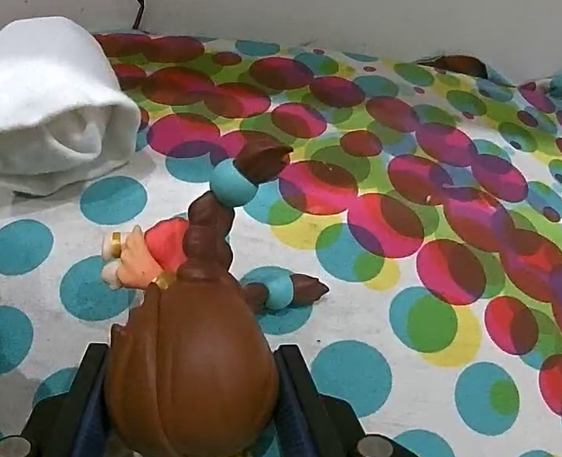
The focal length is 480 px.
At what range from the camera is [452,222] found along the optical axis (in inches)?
7.06

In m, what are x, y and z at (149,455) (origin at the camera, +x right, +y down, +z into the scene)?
(-0.026, 0.047, 0.088)

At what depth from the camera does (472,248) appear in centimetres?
17.2

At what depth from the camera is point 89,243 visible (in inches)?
5.94

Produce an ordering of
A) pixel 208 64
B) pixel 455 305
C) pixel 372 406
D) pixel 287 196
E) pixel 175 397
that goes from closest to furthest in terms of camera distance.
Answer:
1. pixel 175 397
2. pixel 372 406
3. pixel 455 305
4. pixel 287 196
5. pixel 208 64

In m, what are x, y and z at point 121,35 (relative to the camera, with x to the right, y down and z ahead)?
(-0.087, -0.112, 0.246)

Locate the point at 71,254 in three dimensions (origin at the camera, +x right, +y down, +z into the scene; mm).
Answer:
(-69, 9, 147)

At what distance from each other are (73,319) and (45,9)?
0.206 meters

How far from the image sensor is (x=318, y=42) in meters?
0.261

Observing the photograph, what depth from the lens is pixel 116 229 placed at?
0.156 m

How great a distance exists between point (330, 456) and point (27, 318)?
0.103m

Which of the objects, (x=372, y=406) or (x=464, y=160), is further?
(x=464, y=160)

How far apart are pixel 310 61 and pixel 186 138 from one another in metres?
0.093

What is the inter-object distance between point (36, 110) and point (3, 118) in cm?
1.1

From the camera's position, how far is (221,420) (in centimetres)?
8.6

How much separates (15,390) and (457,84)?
259 mm

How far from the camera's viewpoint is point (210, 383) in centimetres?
8.7

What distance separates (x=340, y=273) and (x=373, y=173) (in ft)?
0.175

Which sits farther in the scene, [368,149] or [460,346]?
[368,149]

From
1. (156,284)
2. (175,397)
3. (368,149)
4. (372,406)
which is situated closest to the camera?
(175,397)

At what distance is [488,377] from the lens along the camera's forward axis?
13.7cm

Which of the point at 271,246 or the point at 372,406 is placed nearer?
the point at 372,406

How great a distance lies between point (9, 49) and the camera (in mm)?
140
